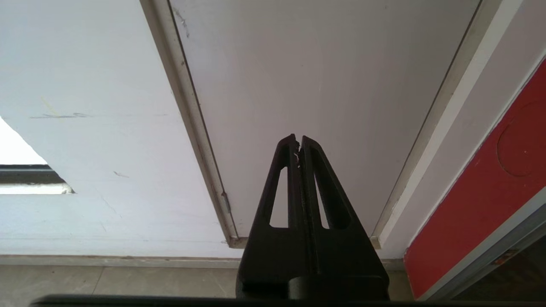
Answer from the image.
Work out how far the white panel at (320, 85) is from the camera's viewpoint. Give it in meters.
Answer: approximately 0.560 meters
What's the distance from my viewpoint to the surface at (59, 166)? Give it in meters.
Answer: approximately 0.725 meters
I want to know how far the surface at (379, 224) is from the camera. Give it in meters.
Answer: approximately 0.959 meters
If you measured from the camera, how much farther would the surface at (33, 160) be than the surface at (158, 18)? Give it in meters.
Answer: approximately 0.358 meters
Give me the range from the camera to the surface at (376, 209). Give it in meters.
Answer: approximately 0.893 meters
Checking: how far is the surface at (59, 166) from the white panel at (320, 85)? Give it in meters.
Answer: approximately 0.692 meters
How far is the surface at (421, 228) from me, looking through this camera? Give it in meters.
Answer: approximately 0.885 meters
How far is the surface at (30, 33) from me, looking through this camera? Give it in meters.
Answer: approximately 0.468 meters
